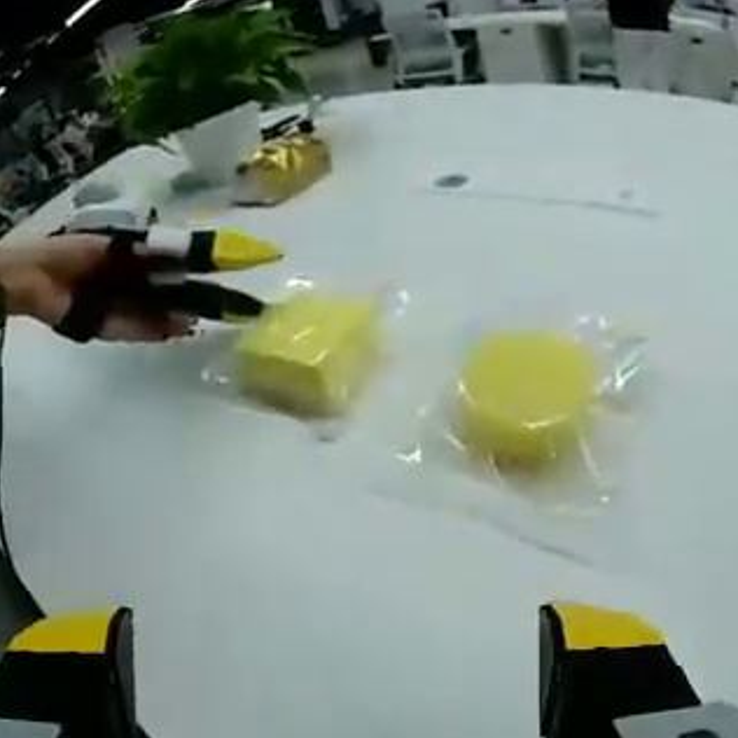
### Looking at the picture, what's the actual width of the square block near (309, 351)? Report lengths in mm.
About 102 mm

### Which has the larger distance to the camera, the square block near (309, 351) or the round block near (528, 395)?
The square block

